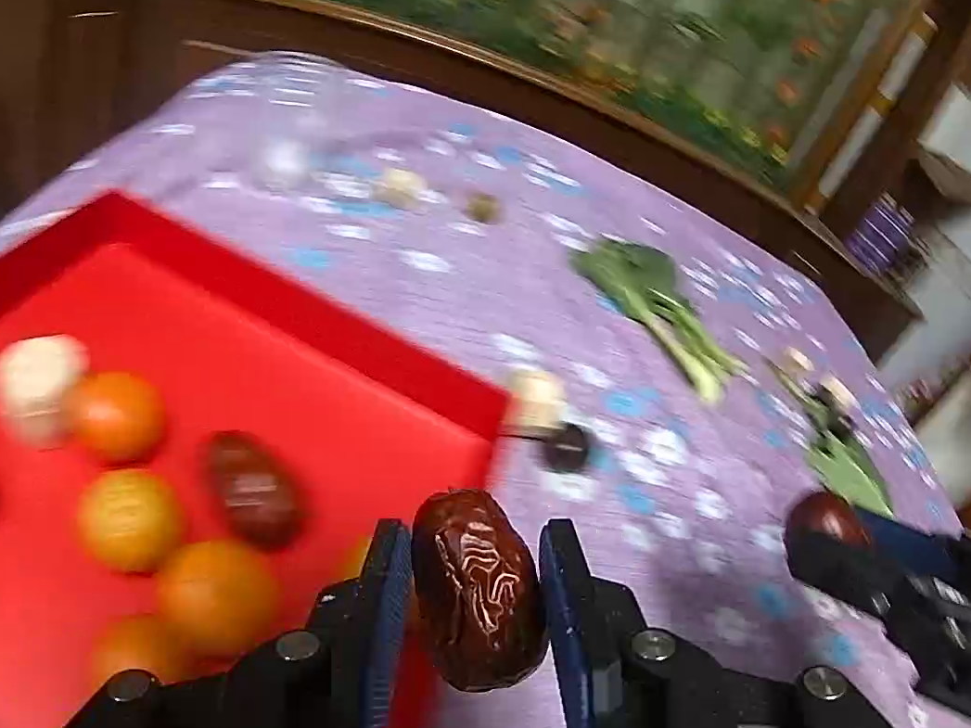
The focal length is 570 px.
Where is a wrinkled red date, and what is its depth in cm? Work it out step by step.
Position in the image: (479, 602)
Endpoints: (418, 603), (537, 573)
Apparent size = sqrt((537 - 418)^2 + (603 - 573)^2) = 123 px
Real size ≈ 2.4 cm
Distance = focal length * real size / apparent size = 570 * 2.4 / 123 = 11.1 cm
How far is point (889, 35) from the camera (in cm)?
102.6
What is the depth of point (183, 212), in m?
0.310
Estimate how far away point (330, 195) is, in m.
0.386
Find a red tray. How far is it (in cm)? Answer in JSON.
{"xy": [293, 310], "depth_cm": 25.5}
